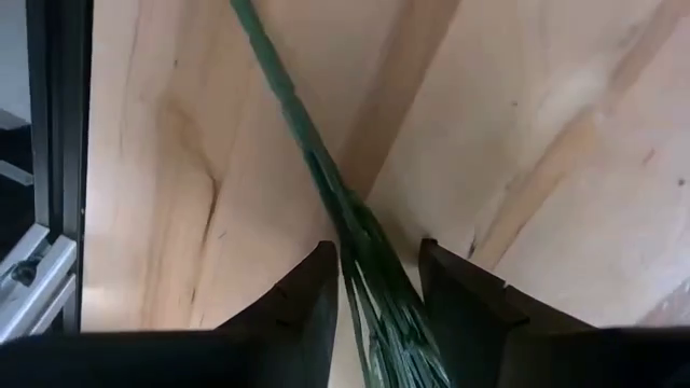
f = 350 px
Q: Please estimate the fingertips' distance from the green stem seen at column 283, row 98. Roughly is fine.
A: Roughly 6 cm
